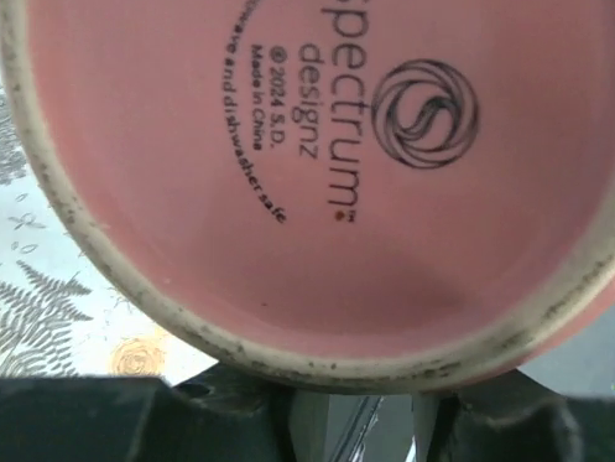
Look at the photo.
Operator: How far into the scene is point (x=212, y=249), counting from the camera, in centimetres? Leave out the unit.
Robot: 8.6
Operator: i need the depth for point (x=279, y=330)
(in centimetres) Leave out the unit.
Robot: 8.6
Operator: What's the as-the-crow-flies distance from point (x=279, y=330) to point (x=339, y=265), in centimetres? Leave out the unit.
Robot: 1.5
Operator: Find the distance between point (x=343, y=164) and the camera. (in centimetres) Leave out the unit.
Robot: 7.7
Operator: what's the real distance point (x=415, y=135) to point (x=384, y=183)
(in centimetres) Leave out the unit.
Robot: 0.8
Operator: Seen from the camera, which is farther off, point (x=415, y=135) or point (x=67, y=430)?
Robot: point (x=415, y=135)
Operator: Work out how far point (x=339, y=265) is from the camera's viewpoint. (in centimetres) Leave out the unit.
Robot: 8.2
